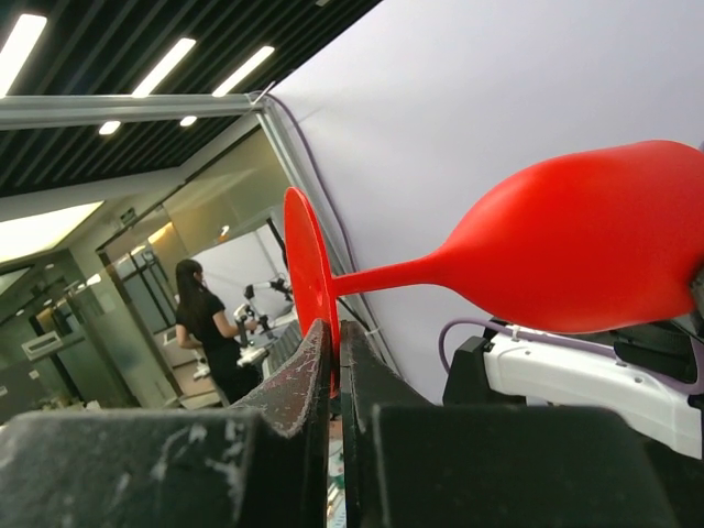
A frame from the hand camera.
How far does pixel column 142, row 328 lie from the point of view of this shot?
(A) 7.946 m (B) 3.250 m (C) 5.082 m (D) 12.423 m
(C)
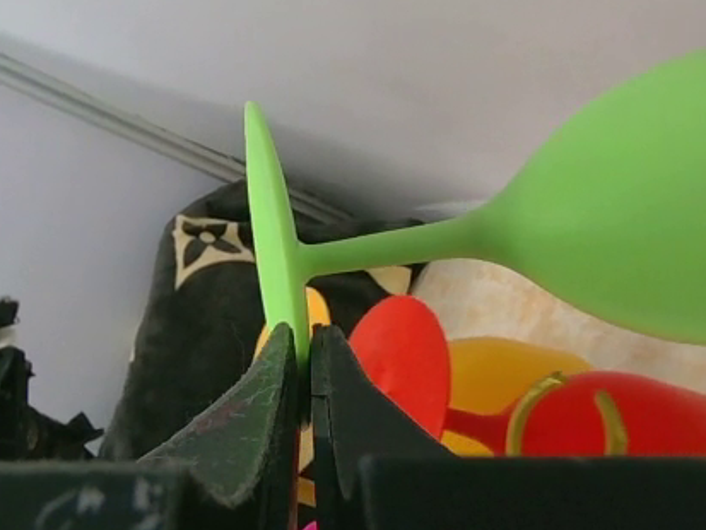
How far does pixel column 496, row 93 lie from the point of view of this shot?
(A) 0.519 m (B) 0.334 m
(A)
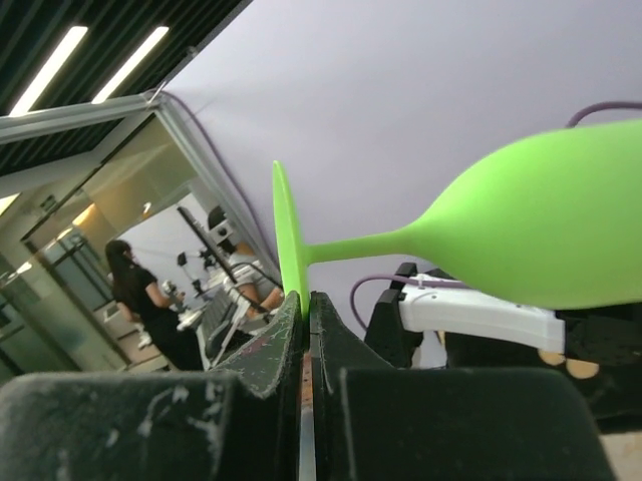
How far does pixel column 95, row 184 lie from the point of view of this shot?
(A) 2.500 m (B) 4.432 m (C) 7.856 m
(B)
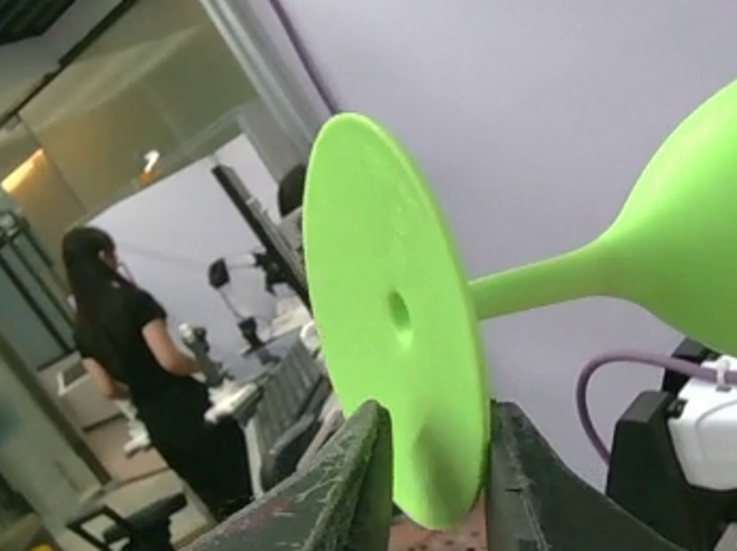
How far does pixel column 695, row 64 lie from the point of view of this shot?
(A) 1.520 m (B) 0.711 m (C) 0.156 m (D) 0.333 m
(B)
